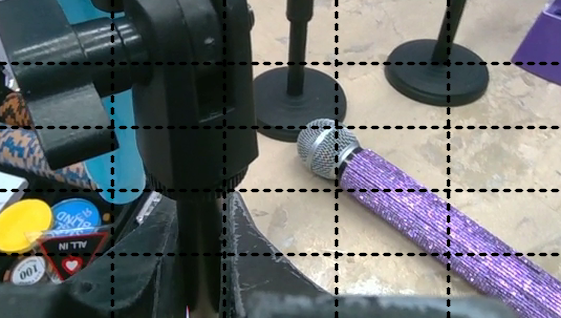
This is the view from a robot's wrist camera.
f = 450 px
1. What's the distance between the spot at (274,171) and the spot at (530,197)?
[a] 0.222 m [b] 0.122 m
a
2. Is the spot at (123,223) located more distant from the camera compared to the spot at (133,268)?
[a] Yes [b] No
a
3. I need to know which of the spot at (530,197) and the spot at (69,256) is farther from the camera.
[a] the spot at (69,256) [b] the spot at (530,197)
b
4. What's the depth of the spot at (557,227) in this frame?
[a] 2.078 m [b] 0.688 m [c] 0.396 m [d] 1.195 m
c
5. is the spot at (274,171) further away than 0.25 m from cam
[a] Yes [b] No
a
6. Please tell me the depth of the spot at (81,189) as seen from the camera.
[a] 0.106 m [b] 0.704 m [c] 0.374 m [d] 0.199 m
c
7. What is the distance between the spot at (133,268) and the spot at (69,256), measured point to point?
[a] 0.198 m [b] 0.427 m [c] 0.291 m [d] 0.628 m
c
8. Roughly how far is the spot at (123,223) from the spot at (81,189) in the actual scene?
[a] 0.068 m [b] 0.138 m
a
